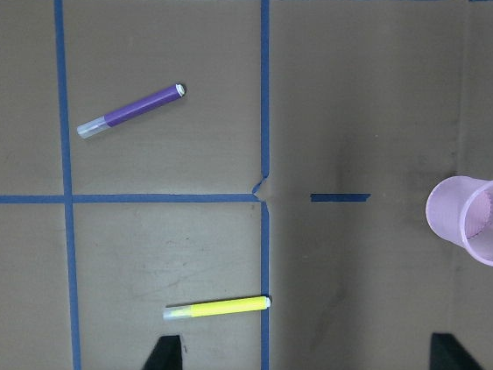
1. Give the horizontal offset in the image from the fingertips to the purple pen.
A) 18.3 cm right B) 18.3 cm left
B)
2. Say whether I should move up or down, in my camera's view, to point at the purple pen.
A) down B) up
B)
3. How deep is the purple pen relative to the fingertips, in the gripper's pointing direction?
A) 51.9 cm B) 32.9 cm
B)
